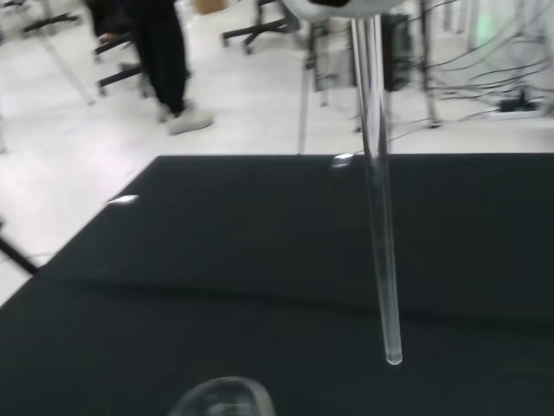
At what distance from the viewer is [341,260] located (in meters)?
0.632

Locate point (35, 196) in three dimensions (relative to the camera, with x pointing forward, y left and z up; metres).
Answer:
(2.621, 1.196, 0.062)

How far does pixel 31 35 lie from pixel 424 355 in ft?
20.250

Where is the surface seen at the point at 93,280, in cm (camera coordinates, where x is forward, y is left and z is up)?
(67.9, 23.8, -9.1)

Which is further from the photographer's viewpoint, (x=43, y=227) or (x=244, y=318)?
(x=43, y=227)

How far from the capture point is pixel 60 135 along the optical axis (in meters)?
3.256

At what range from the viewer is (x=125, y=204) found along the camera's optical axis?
0.836 metres

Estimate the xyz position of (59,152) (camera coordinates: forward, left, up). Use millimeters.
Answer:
(3036, 1254, 319)

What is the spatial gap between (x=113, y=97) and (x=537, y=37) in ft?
9.016

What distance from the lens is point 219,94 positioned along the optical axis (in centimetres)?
338.5

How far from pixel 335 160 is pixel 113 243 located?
35.9cm

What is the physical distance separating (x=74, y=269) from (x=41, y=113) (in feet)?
10.996

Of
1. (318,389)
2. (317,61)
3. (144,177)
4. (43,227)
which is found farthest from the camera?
(317,61)

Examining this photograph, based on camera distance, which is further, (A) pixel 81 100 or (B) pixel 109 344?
(A) pixel 81 100

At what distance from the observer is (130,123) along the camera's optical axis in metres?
3.232

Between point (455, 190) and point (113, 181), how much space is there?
2.165m

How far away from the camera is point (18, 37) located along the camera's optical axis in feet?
18.550

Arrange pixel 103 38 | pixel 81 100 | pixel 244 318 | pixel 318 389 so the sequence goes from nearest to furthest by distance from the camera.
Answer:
1. pixel 318 389
2. pixel 244 318
3. pixel 81 100
4. pixel 103 38

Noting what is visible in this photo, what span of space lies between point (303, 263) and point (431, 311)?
0.163 metres

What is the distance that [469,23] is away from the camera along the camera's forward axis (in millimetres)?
3525

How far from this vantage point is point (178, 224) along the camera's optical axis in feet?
2.487

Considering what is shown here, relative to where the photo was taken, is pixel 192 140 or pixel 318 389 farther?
pixel 192 140

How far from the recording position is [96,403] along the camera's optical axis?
51.1cm
